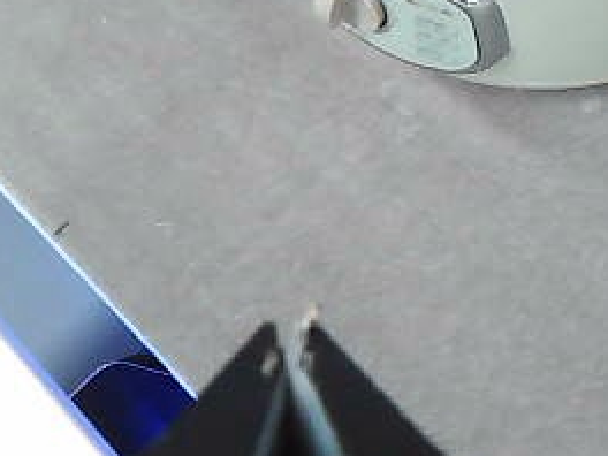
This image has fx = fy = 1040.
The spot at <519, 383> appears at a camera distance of 438 mm.
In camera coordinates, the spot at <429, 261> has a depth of 458 mm.
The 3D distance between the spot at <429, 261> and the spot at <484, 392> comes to 60 mm.
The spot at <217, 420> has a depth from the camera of 102 mm.
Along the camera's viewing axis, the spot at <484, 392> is 440 mm out.
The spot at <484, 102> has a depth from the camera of 470 mm.
